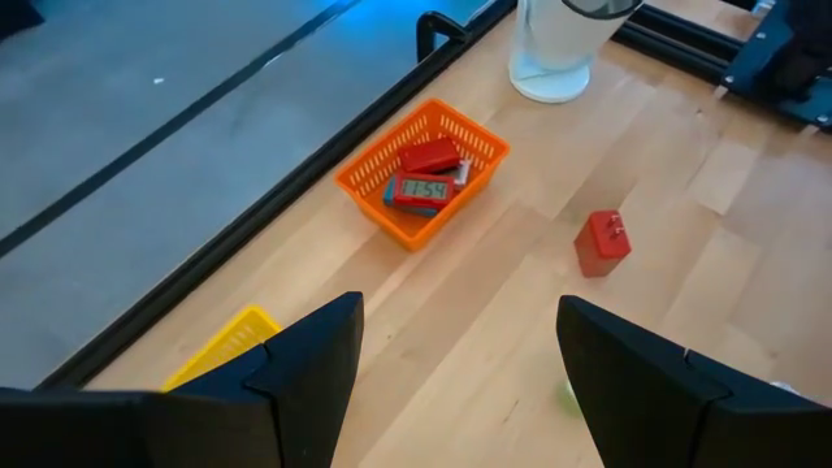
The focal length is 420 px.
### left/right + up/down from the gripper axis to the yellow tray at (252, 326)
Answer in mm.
left 157 and down 142

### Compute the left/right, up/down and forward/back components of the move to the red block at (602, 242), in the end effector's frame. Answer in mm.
right 156, down 79 and forward 264

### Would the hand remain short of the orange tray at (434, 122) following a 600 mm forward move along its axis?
No.

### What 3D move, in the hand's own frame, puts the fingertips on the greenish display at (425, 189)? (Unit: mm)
left 5, down 48 and forward 339

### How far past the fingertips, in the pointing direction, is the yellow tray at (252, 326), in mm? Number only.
221

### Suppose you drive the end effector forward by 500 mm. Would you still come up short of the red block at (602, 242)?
No.

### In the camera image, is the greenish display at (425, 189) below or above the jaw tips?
Above.

